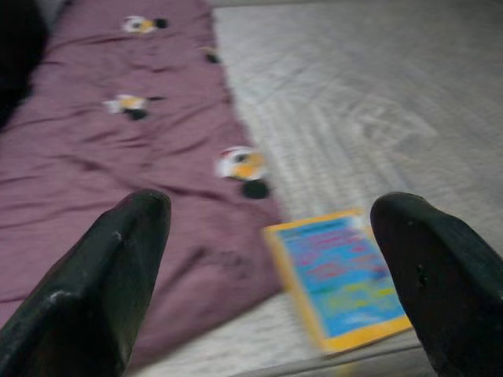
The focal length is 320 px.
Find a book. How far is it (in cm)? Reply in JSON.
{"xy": [332, 267], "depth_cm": 42.1}
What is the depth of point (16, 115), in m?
0.701
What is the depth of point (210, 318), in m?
0.355
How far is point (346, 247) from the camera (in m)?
0.448
